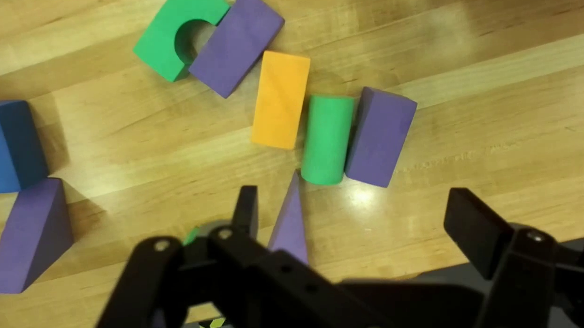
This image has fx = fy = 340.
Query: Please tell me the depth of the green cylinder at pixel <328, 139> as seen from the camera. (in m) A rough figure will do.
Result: I'd say 0.28 meters.
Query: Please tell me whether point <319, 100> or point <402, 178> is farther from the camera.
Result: Point <402, 178> is deeper.
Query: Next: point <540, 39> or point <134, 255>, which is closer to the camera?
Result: I'd say point <134, 255>.
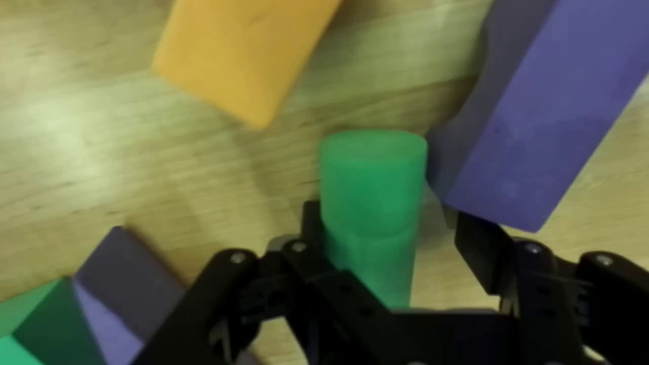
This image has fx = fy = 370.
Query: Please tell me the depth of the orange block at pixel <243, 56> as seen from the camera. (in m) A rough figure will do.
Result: I'd say 0.10 meters.
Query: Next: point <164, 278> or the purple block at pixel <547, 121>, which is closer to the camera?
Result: I'd say the purple block at pixel <547, 121>.
